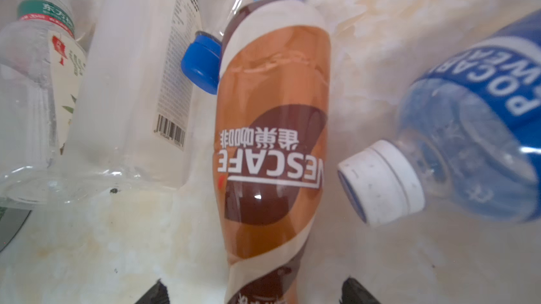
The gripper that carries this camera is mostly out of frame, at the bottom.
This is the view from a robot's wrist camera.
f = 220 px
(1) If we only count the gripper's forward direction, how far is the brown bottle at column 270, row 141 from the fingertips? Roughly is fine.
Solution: 2 cm
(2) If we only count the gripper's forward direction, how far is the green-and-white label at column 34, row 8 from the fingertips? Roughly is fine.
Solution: 17 cm
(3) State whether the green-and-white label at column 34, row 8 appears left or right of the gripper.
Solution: left
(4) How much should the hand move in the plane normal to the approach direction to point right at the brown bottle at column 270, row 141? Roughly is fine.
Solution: 1 cm to the right; 6 cm up
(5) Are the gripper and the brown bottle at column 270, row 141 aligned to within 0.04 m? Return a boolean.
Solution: false
